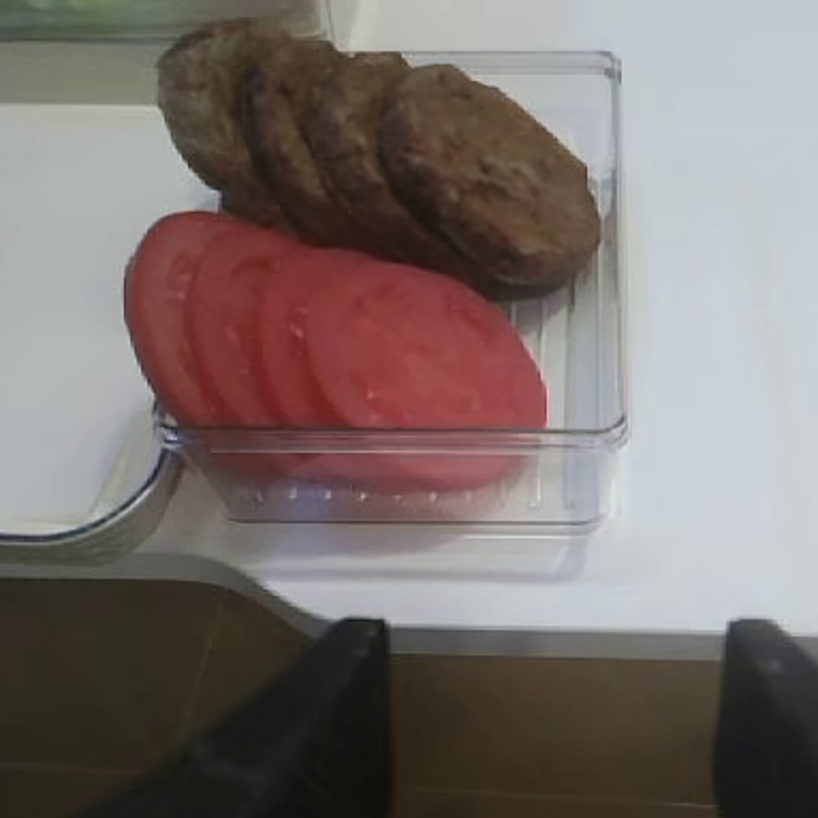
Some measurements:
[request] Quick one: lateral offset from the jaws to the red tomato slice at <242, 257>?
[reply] It comes to 3.7in to the left.
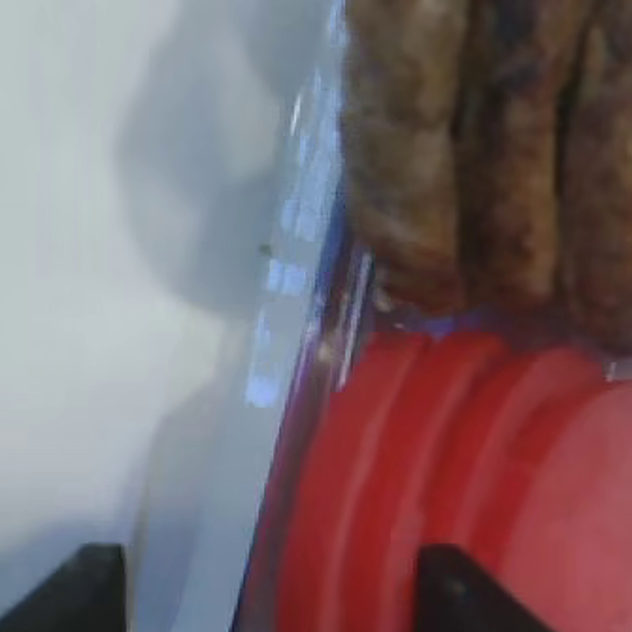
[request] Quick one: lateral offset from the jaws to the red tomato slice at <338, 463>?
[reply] It comes to 0.5in to the right.
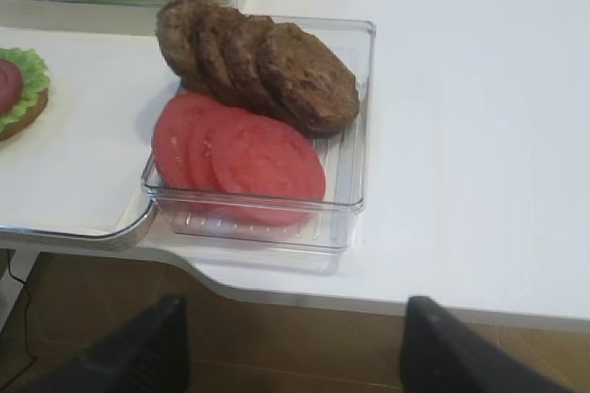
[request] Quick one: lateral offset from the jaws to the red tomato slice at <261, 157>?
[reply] It comes to 0.8in to the left.
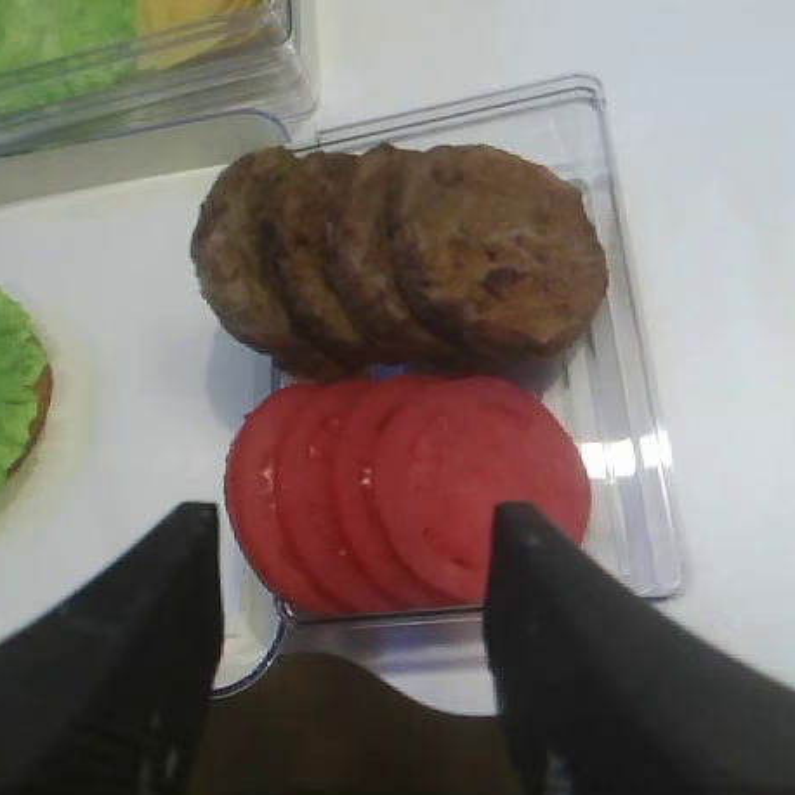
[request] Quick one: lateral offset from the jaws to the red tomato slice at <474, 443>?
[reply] It comes to 1.7in to the right.
